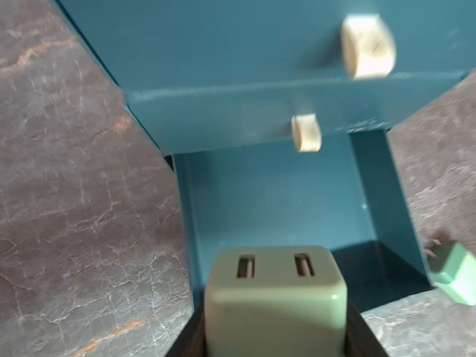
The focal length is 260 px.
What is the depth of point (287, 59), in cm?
10.7
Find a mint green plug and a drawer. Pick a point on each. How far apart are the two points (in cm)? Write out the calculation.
Mint green plug: at (461, 275), depth ≈ 25.3 cm
Drawer: at (262, 195), depth ≈ 26.2 cm
Gap across the image ≈ 20.7 cm
Depth gap = 26.2 - 25.3 = 0.9 cm
Total distance = √(gap across the image² + depth gap²) = √(20.7² + 0.9²) = 20.7 cm
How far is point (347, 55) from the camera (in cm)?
9.3
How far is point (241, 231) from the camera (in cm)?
25.0
